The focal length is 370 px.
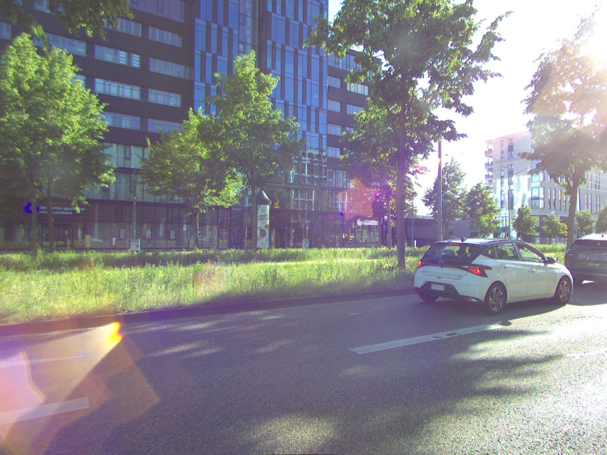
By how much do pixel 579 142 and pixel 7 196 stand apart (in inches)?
1233

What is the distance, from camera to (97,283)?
749 cm

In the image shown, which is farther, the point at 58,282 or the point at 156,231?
the point at 156,231

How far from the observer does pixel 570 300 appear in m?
8.63

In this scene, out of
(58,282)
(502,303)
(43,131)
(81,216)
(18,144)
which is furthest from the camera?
(81,216)

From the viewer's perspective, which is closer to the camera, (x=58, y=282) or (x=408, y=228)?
(x=58, y=282)

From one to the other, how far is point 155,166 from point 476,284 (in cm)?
2851

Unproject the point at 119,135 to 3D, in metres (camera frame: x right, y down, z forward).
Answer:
(-19.53, -9.37, 39.73)

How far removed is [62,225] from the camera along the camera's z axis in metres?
40.3

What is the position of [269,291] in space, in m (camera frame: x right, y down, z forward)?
(-0.72, 1.29, 7.88)

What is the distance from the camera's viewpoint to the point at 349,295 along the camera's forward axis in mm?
8558

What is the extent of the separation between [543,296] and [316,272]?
17.9ft

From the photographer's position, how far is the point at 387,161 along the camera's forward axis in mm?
10376

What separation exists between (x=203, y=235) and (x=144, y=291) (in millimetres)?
38995

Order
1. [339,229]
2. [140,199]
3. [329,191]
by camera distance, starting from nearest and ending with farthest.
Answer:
[140,199], [339,229], [329,191]

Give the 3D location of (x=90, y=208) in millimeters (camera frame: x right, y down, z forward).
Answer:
(-22007, -1876, 38671)

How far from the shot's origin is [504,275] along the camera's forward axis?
7430mm

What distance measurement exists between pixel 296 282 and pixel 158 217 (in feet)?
123

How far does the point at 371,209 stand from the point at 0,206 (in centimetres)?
3252

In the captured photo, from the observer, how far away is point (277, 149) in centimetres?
2115

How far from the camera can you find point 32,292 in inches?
237

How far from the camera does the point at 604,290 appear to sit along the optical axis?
10.1 metres
